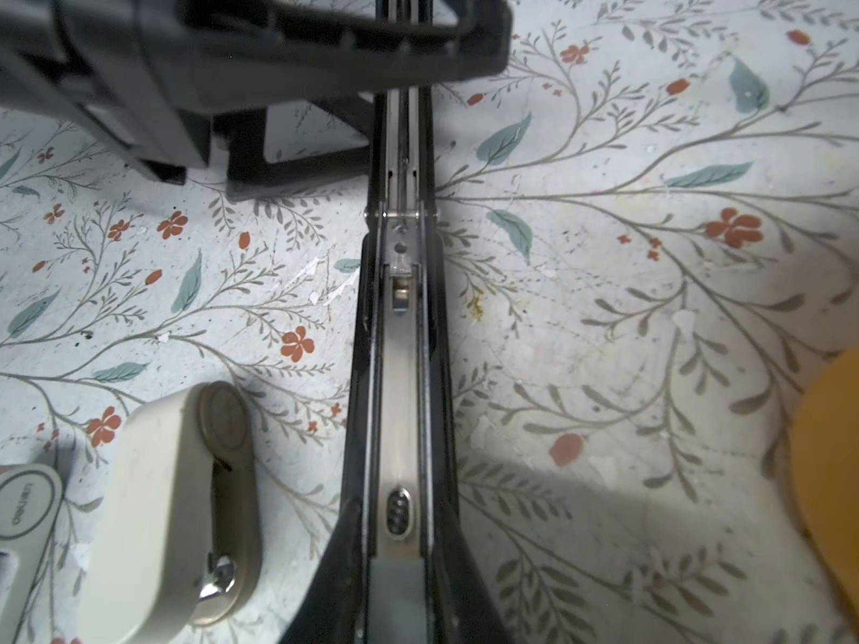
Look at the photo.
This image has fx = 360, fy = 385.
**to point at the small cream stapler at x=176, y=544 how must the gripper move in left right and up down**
Left by 5.5 cm, then down by 0.2 cm.

